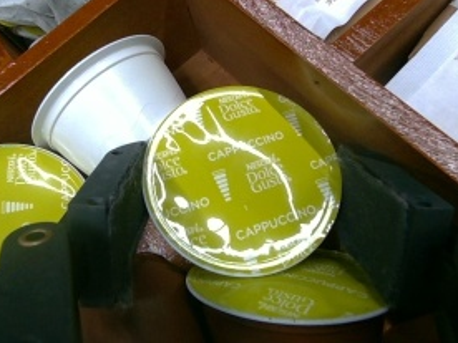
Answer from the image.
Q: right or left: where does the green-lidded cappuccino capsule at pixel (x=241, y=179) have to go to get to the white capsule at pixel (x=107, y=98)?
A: left
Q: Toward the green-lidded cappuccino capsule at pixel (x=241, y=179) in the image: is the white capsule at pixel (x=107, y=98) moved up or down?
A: down
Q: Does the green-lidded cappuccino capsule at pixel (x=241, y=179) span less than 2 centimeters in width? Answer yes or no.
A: No.
